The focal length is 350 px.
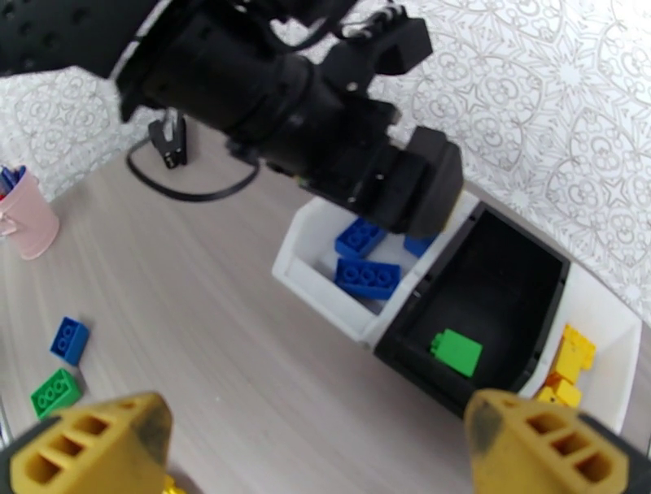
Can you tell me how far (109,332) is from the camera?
304 mm

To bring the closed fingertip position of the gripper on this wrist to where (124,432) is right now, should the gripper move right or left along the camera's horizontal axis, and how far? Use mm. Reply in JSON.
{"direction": "left", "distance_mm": 51}

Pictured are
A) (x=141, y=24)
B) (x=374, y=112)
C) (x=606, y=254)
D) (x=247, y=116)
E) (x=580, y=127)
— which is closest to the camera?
(x=141, y=24)

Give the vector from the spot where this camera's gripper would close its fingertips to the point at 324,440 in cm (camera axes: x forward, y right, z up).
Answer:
(16.0, 0.0, -11.1)

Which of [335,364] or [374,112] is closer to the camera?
[374,112]

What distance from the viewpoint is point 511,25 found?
0.29 m

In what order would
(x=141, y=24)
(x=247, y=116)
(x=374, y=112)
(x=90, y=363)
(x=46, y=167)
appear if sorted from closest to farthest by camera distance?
1. (x=141, y=24)
2. (x=247, y=116)
3. (x=374, y=112)
4. (x=90, y=363)
5. (x=46, y=167)

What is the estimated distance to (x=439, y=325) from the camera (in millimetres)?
314

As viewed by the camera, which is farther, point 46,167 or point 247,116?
point 46,167

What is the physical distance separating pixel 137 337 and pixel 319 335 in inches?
7.46

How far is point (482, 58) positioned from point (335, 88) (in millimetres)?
323

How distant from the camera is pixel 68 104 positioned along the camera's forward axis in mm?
434

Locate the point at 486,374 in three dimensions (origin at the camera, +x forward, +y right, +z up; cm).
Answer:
(27.8, 15.6, -12.0)

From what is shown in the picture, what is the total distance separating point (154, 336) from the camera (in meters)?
0.30

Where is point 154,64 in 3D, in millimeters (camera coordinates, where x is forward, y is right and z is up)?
(108, -68, 75)

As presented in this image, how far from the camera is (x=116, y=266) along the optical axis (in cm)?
35.8

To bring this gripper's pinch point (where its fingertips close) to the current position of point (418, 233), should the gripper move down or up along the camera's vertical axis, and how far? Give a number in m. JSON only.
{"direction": "up", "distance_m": 0.058}

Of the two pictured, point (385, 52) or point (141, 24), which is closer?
point (141, 24)

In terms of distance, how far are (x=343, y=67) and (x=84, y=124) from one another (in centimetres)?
57.2

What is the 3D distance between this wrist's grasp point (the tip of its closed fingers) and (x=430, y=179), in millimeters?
131

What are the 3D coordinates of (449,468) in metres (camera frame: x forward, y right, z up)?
(0.227, 0.110, -0.188)

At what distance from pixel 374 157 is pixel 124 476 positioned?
16.7 centimetres

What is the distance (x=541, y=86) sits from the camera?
0.31 m

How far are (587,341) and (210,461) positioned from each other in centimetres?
40.5

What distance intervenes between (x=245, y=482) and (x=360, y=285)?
0.687 feet

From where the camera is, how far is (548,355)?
0.21 meters

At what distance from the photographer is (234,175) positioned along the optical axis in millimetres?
458
